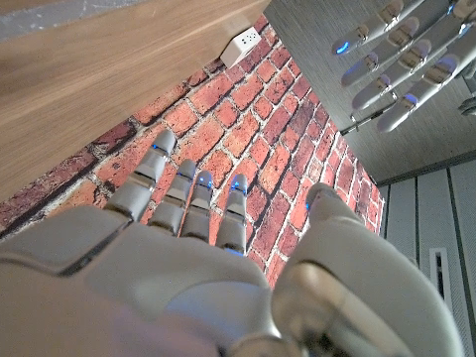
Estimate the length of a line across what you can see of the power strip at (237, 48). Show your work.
Actual span ≈ 14.0 cm
Endpoints: (223, 63), (255, 31)
Span in the image = √((255 − 223)² + (63 − 31)²) = 45 px
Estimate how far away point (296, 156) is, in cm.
71.3
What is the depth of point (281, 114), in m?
0.740
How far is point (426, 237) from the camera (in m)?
1.454
